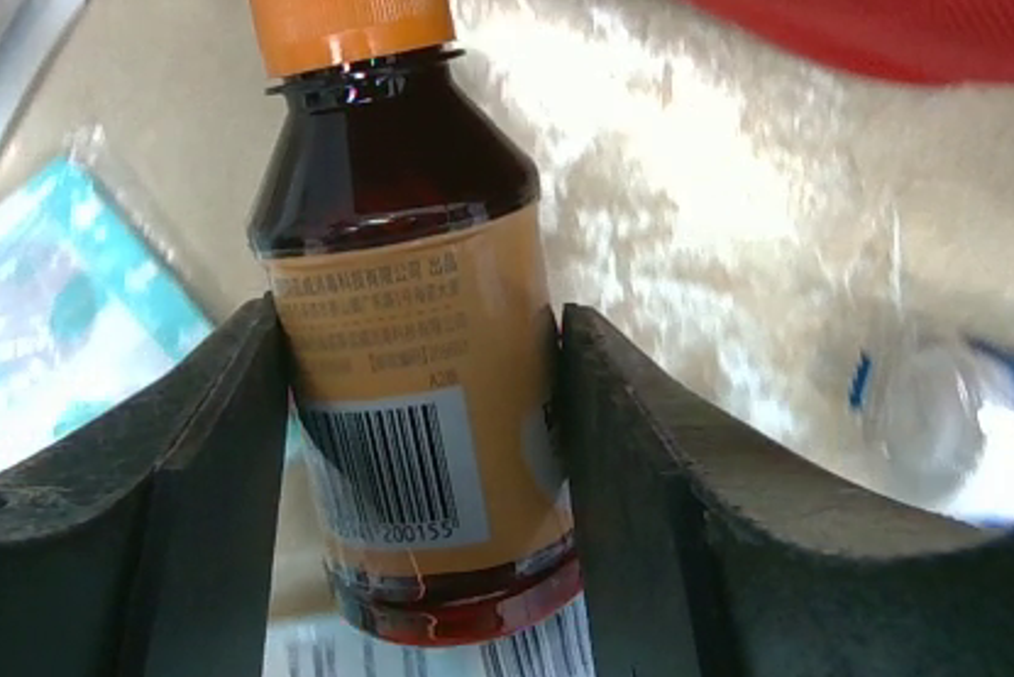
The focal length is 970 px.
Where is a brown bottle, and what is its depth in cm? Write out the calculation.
Position in the image: (394, 226)
Endpoints: (277, 305), (544, 276)
Size in the image = sqrt((544 - 277)^2 + (305 - 276)^2) = 269 px
Real size: about 3.6 cm
Distance = focal length * real size / size in the image = 970 * 3.6 / 269 = 13.0 cm
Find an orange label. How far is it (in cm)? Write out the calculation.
Position in the image: (421, 340)
Endpoints: (403, 245), (469, 568)
Size in the image = sqrt((469 - 403)^2 + (568 - 245)^2) = 330 px
Real size: about 4.4 cm
Distance = focal length * real size / size in the image = 970 * 4.4 / 330 = 12.9 cm
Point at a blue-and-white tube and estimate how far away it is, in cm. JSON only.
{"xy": [985, 438], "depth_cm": 15.8}
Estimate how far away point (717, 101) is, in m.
0.171
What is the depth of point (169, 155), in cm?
16.3
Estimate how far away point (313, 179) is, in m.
0.124
